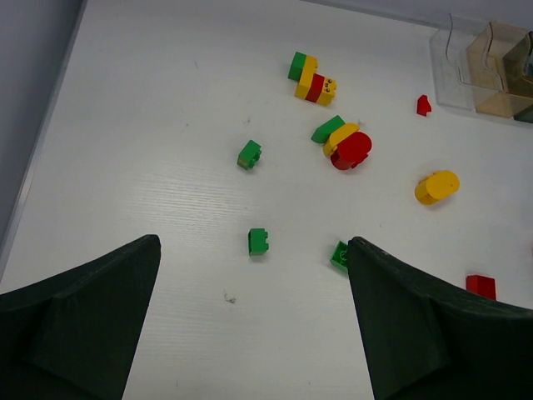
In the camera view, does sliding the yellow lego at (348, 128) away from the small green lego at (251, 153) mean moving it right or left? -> right
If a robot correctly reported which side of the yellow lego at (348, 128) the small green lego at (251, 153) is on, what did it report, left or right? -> left
